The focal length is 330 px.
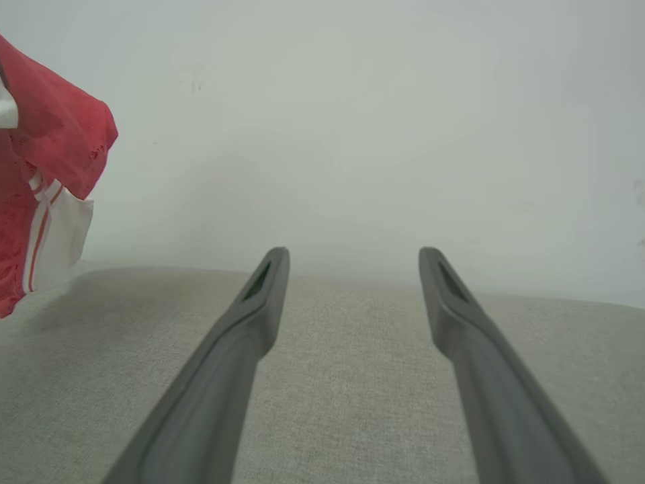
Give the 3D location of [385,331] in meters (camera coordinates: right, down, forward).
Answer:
(0.068, 0.096, 0.350)

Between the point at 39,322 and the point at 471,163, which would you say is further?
the point at 471,163

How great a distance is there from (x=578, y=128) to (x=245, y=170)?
1.757 feet

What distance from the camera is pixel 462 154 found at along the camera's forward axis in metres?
0.496

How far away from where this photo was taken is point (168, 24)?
20.35 inches

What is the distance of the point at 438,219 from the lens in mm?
549

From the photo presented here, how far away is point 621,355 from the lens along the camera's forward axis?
0.305m

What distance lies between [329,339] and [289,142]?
34.6 centimetres

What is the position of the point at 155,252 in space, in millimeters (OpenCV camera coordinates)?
(-356, 21, 727)

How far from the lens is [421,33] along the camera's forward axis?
44.2cm

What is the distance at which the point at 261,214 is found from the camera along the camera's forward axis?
0.623m

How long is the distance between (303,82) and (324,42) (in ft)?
0.213

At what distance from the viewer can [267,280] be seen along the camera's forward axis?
0.302 ft

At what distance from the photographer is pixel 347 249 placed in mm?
615

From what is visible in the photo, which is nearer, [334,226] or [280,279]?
[280,279]

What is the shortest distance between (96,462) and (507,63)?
2.040 feet

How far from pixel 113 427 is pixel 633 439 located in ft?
1.346

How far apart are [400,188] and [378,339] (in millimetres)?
288

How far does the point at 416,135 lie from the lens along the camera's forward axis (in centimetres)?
50.0

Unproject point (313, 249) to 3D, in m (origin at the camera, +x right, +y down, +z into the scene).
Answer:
(-0.017, 0.014, 0.632)

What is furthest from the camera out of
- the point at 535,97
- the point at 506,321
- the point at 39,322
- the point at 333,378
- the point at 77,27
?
the point at 77,27

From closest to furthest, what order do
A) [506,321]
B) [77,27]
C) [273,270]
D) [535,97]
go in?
[273,270], [506,321], [535,97], [77,27]

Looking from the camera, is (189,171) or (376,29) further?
(189,171)
